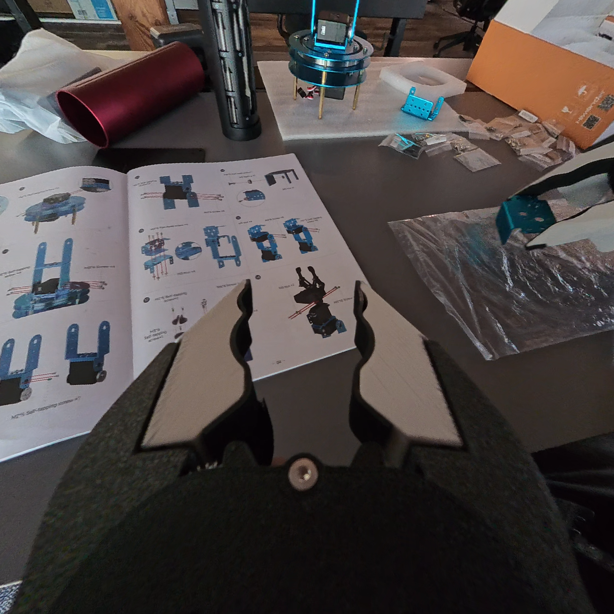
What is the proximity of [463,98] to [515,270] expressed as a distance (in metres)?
0.422

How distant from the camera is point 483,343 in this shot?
0.739 ft

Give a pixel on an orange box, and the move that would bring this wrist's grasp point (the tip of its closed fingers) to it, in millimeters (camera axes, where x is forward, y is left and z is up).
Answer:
(545, 73), offset (268, -389, 367)

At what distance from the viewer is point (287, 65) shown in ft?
1.644

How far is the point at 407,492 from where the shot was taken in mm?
49

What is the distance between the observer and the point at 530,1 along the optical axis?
0.413 metres

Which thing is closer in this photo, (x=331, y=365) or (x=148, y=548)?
(x=148, y=548)

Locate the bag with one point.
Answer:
[498,286]

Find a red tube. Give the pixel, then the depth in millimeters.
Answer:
(129, 90), 322 millimeters

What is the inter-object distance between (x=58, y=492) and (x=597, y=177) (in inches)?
16.40

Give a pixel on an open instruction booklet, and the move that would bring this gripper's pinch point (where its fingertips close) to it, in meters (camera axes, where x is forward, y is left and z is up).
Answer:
(166,252), offset (0.093, 0.134, 0.037)

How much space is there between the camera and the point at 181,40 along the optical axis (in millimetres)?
400

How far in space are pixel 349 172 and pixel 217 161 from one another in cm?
17.5

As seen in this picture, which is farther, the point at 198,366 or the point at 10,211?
the point at 10,211

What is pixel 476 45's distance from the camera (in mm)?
2704

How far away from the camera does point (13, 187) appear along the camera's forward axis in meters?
0.271

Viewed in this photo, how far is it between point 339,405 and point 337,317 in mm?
75

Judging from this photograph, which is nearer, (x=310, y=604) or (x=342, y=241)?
(x=310, y=604)

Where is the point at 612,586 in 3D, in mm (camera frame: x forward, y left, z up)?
(211, -250, -229)

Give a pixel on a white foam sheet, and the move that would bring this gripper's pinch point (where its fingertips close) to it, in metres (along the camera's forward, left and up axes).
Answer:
[365, 122], offset (0.251, -0.092, 0.274)

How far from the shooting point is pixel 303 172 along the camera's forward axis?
335 mm

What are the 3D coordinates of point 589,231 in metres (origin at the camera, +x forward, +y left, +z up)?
(0.217, -0.238, 0.064)
